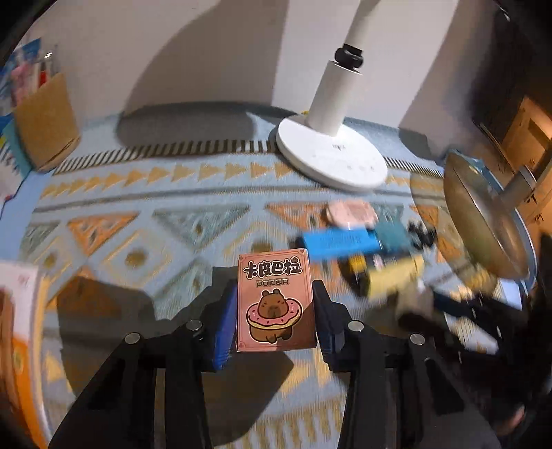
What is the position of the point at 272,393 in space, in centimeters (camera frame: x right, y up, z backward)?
(-0.1, -10.2, -10.5)

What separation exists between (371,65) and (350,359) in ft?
1.25

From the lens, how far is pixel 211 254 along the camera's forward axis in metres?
0.15

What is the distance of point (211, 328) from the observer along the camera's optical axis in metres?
0.07

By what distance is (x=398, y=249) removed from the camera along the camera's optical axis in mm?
178

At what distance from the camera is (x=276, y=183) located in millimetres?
211

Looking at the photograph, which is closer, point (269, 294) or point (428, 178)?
point (269, 294)

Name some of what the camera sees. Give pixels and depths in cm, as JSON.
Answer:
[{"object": "pink poker card box", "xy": [276, 311], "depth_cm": 10.1}, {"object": "blue box", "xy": [342, 241], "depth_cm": 16.9}, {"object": "yellow box", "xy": [393, 279], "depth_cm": 15.3}]

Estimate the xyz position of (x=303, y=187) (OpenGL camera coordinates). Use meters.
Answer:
(0.030, 0.044, -0.215)

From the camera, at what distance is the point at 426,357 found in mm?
50

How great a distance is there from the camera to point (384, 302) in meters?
0.16

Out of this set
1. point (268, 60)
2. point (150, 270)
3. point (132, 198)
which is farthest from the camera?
point (268, 60)

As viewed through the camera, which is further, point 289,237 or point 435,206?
point 435,206

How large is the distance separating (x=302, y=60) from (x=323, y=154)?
0.522 feet

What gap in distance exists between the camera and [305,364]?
12.0 centimetres

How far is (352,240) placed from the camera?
17.2 centimetres

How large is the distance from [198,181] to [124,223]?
81 millimetres

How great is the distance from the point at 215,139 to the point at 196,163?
0.167ft
